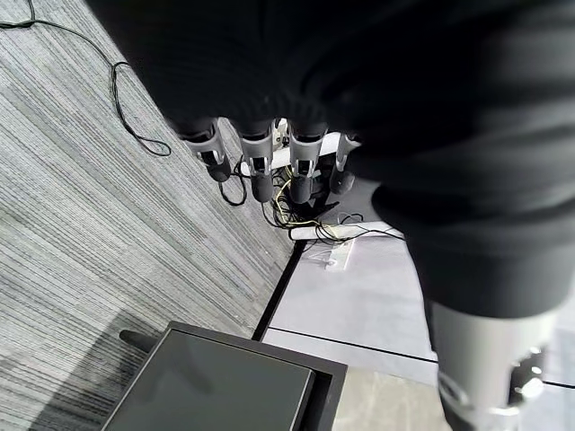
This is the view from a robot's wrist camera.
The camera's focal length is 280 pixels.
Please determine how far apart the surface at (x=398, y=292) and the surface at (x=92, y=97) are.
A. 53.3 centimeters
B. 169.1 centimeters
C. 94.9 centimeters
C.
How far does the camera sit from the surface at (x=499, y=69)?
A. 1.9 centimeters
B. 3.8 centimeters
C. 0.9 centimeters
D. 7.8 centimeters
B.
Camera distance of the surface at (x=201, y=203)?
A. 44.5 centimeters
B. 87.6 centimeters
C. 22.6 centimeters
B.
